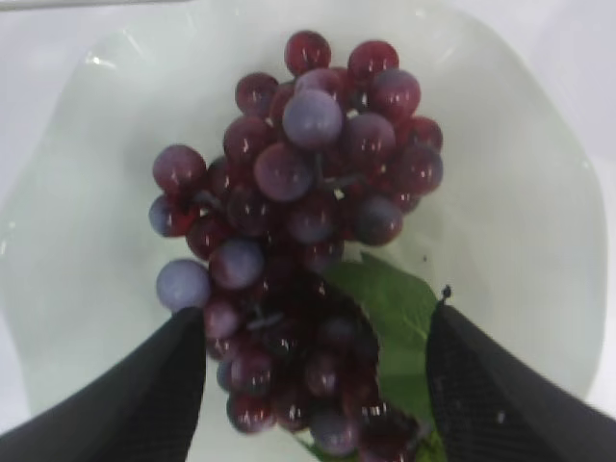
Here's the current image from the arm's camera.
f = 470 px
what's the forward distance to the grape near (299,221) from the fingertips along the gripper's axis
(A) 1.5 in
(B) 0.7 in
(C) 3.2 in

(A) 1.5 in

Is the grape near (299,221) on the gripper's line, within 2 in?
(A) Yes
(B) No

(A) Yes

